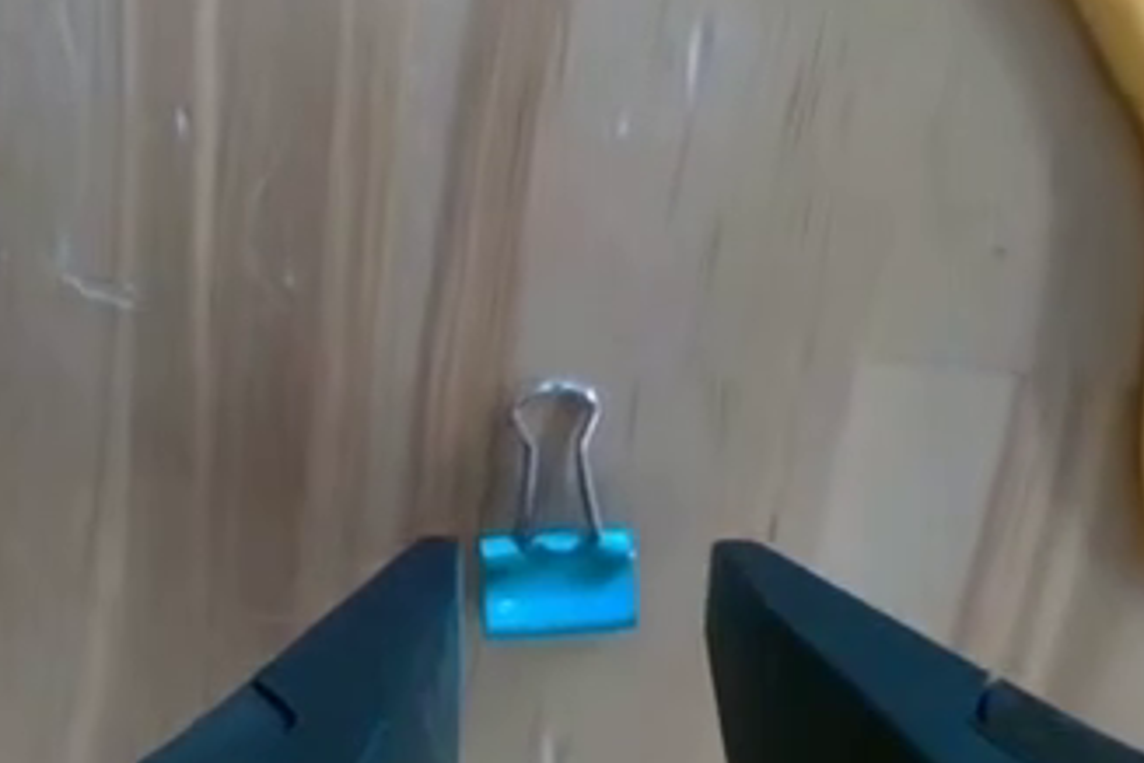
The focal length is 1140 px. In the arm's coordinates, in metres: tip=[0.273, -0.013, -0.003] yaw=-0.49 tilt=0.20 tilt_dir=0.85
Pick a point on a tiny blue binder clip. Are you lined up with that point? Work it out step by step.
Tiny blue binder clip: pixel (554, 575)
Where the gripper would land: (604, 579)
Error right in the picture ≈ -0.004 m
Error up in the picture ≈ 0.000 m
Picture right, in the arm's axes = (cos(yaw), sin(yaw)) = (cos(-0.49), sin(-0.49)) = (0.882, -0.471)
Picture up, in the arm's axes = (-sin(yaw), cos(yaw)) = (0.471, 0.882)
Move = error right · picture right + error up · picture up = -0.004 · (0.882, -0.471) + 0.000 · (0.471, 0.882) = (-0.004, 0.002) m
Target = tip + move = (0.273, -0.013) + (-0.004, 0.002) = (0.269, -0.011) m
Length of the move = √((-0.004)² + 0.002²) = 0.004 m
Lined up (within 0.02 m)? 0.004 < 0.02, so yes
